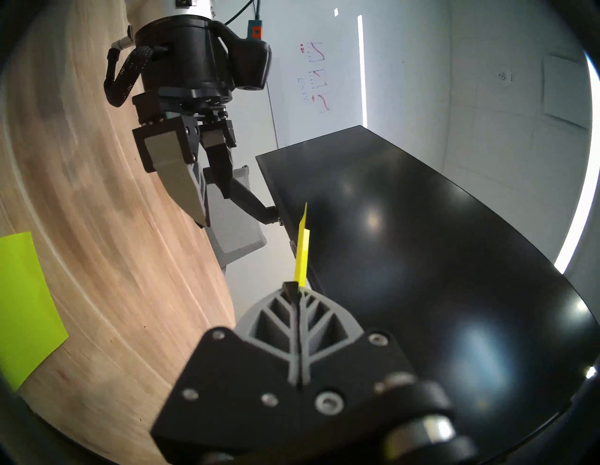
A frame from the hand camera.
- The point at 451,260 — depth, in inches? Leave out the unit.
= 13
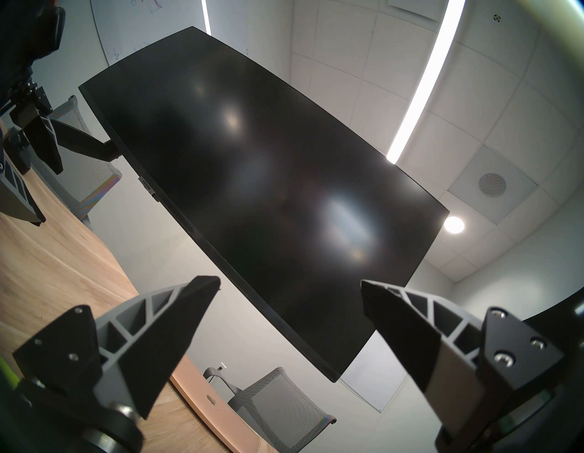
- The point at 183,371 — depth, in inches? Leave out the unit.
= 18
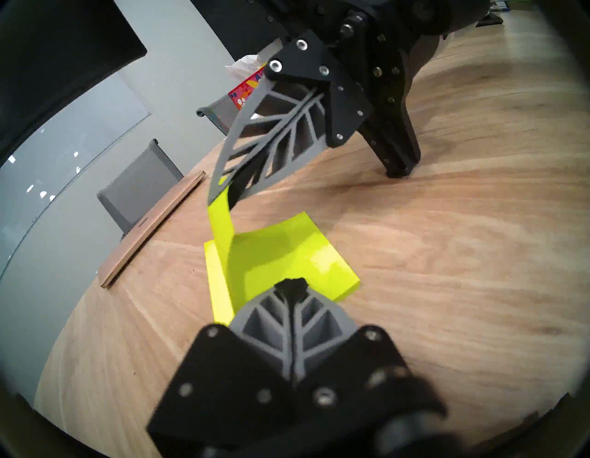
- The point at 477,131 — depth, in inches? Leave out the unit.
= 5
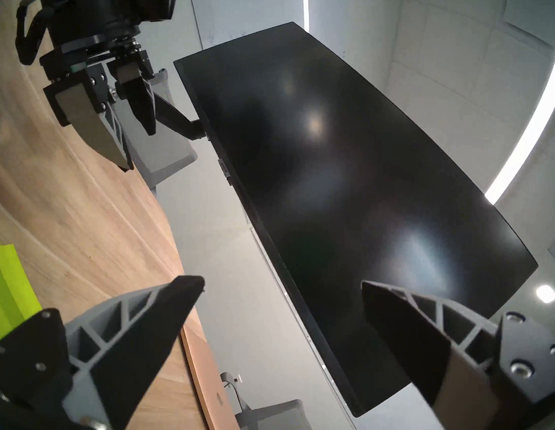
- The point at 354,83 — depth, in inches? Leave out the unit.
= 20
